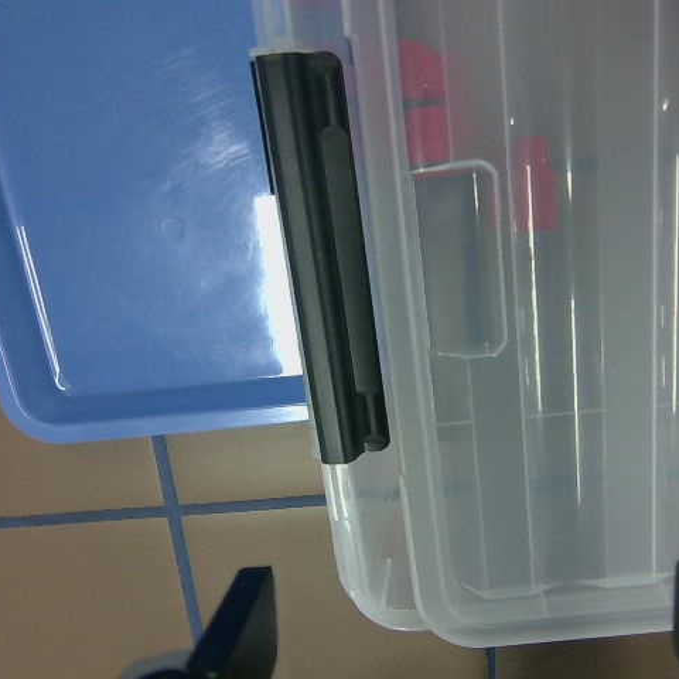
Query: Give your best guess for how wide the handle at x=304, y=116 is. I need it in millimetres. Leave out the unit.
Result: 31
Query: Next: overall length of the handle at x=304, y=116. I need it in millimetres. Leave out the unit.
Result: 172
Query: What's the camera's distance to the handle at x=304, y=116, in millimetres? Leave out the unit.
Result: 258
